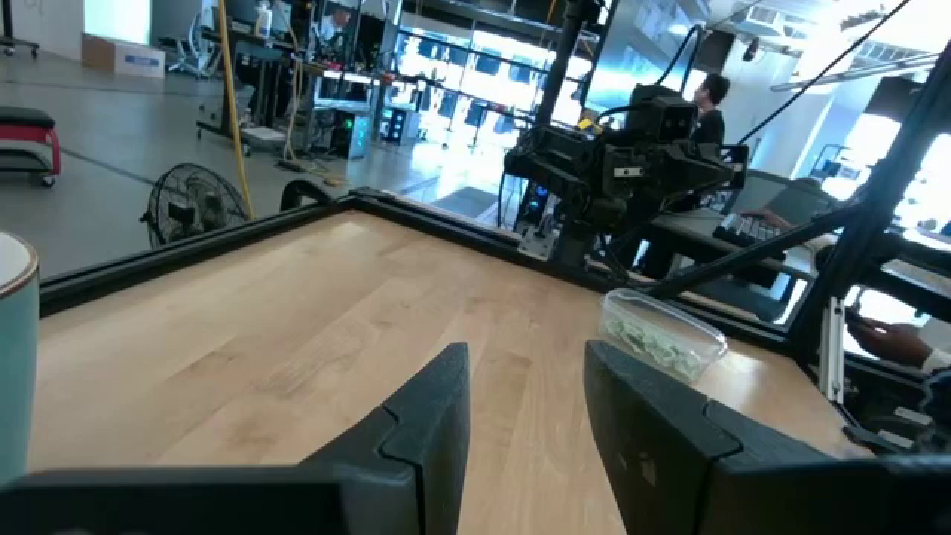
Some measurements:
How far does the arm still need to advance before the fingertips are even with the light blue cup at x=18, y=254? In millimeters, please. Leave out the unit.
99

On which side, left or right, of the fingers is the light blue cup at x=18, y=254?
left

